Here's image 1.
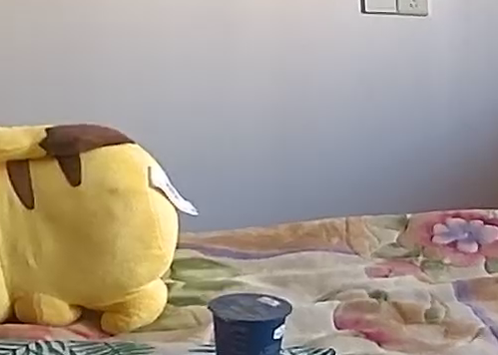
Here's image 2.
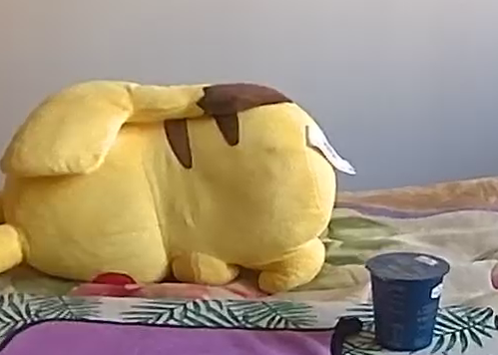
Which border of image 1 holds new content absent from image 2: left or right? right
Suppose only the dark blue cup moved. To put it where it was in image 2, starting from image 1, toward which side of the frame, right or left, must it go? right
